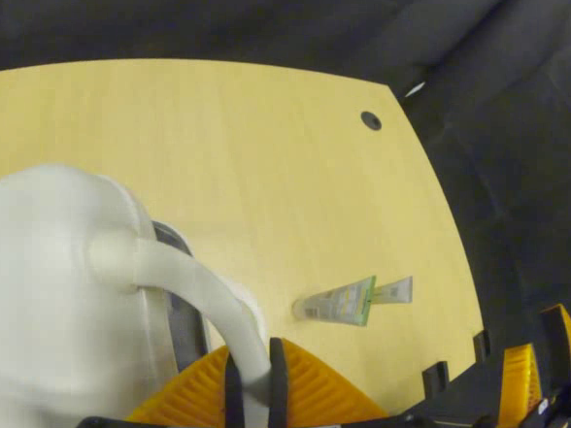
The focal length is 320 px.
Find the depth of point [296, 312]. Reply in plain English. 45.5 centimeters, roughly.
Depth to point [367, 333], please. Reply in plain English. Depth: 49.7 centimeters.
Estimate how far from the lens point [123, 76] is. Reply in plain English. It's roughly 49.6 centimeters from the lens.
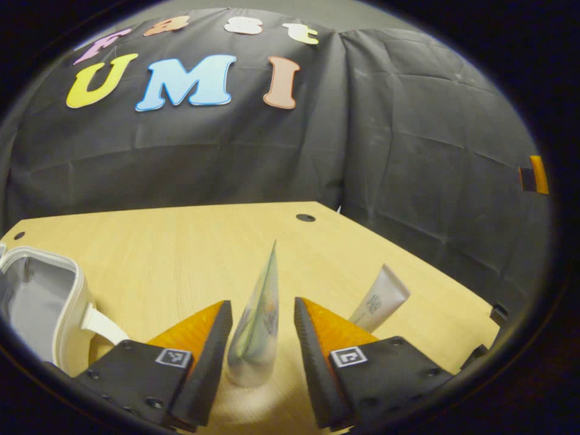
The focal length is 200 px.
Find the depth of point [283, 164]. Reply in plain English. 86.6 centimeters, roughly.
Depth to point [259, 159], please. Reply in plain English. Depth: 80.6 centimeters.
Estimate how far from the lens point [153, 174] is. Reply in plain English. It's roughly 60.7 centimeters from the lens.
